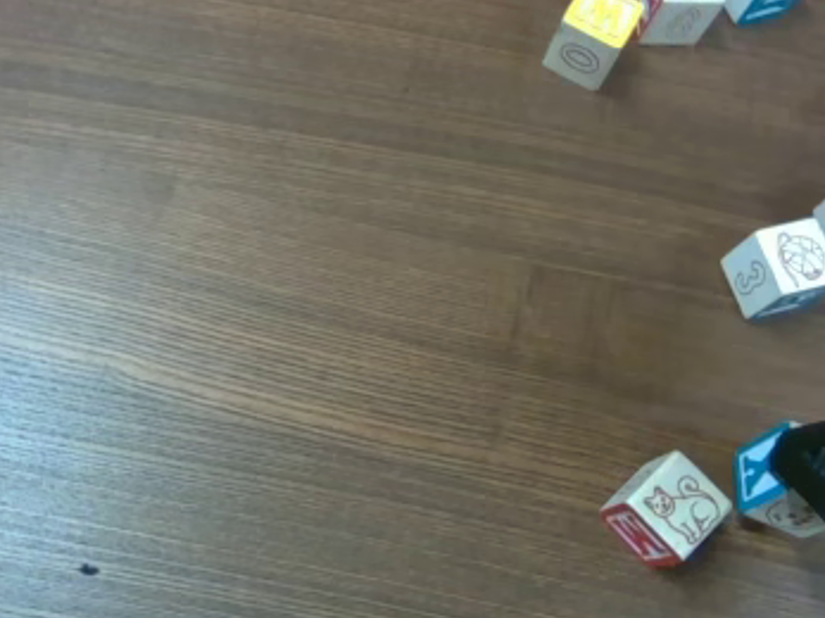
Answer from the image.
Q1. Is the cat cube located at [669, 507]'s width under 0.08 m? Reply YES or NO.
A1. YES

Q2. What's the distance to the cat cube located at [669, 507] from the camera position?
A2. 0.285 m

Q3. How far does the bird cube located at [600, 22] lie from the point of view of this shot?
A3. 0.345 m

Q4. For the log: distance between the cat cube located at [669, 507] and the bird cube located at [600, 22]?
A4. 0.219 m

